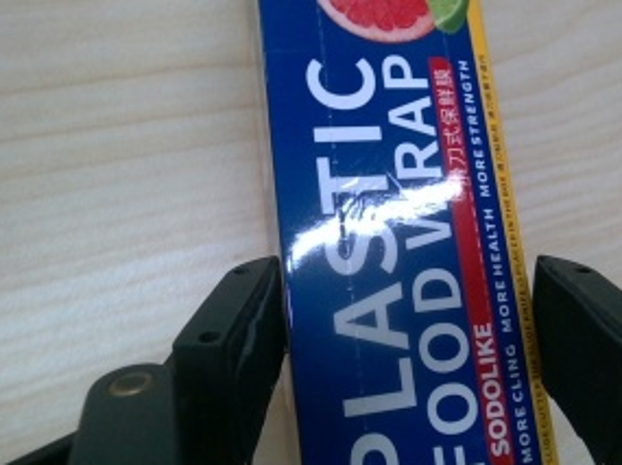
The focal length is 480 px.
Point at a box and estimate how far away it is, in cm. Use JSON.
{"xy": [422, 402], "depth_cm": 8.5}
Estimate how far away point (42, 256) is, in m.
0.124
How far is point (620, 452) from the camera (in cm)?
7.4
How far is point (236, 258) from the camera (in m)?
0.136
